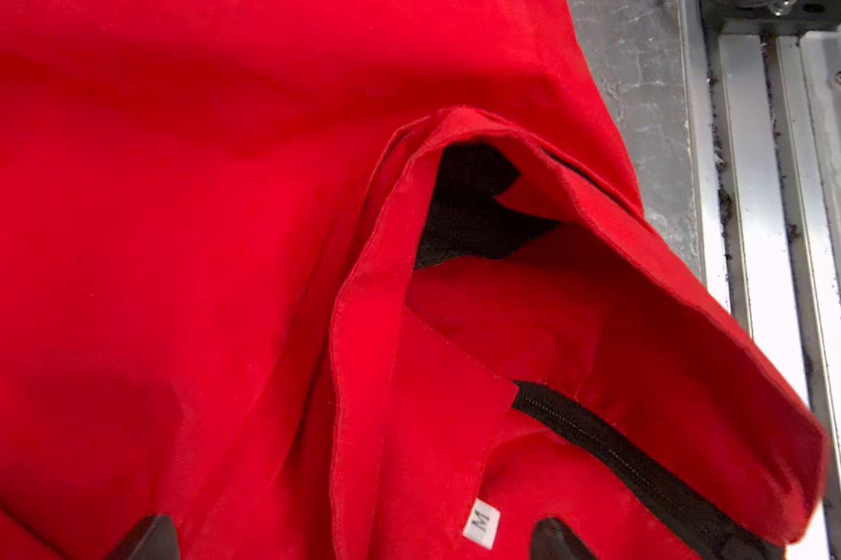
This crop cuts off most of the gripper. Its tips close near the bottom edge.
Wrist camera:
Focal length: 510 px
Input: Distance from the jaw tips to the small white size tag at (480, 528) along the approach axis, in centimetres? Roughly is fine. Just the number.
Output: 5
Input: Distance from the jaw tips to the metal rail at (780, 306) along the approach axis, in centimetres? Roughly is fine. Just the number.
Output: 14
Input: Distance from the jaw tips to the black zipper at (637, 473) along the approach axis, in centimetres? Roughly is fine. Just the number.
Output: 6
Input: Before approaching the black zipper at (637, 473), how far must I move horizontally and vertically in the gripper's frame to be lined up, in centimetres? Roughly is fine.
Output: 10 to the right / 5 down
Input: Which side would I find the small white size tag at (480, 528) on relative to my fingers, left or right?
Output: right
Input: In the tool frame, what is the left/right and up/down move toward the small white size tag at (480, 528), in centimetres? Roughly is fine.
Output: 4 to the right / 6 down
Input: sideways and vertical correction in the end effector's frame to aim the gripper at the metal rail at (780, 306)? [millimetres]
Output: 203 to the right / 38 down
